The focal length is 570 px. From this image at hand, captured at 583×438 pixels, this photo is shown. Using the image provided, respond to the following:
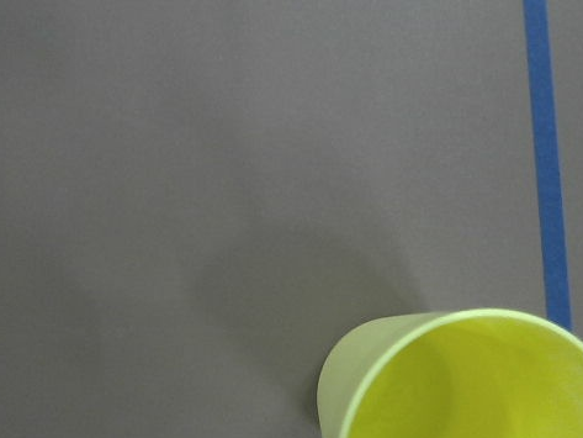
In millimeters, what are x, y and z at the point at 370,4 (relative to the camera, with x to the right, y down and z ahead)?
(31, -85, 226)

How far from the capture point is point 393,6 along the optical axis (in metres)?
0.227

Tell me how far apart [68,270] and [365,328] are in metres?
0.108

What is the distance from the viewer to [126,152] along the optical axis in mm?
210

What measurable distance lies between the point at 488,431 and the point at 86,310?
146mm

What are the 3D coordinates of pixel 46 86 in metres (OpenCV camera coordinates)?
(-0.090, -0.048, 0.208)

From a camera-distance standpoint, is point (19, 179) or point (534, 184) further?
point (534, 184)

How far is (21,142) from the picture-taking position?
20.6cm

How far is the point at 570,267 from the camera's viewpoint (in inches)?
9.03

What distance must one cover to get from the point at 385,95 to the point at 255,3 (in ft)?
0.202

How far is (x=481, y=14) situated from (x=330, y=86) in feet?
0.230

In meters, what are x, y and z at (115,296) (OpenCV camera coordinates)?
(-0.064, 0.028, 0.208)

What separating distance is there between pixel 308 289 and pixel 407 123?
75 mm

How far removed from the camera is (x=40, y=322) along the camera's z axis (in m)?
0.204

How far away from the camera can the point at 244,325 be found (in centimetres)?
21.3

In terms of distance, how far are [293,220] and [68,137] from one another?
8.8cm

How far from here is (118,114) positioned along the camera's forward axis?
211mm

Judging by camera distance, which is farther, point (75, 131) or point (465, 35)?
point (465, 35)

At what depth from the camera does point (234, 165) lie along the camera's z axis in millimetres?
215

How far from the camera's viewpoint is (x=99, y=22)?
0.211m
